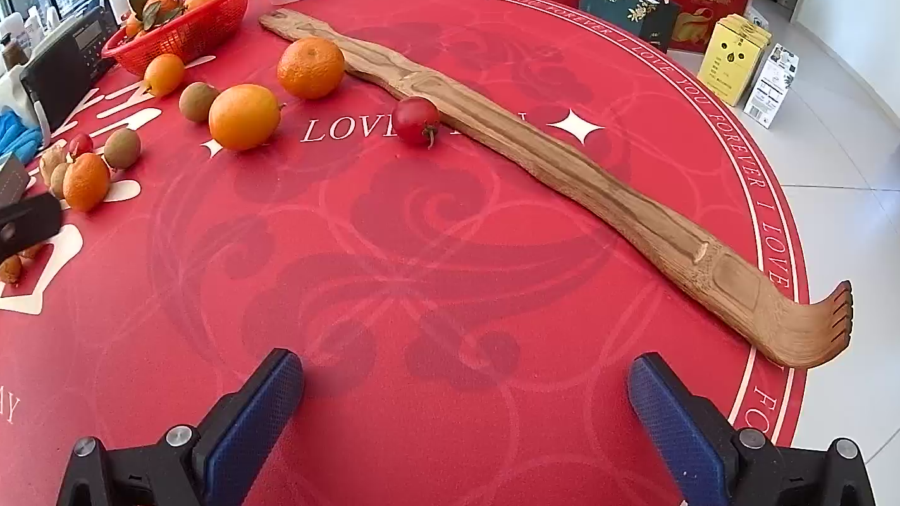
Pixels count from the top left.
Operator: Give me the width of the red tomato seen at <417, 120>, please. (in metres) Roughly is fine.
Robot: 0.02 metres.
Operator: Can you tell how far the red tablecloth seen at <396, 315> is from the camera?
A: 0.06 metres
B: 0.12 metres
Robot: B
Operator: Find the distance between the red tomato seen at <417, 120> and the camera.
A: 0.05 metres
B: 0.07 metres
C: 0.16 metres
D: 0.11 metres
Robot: C
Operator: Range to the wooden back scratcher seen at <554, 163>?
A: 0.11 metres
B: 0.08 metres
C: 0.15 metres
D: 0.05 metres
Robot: C
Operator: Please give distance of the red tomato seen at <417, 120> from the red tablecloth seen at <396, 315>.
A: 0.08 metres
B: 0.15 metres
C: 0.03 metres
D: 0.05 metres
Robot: A
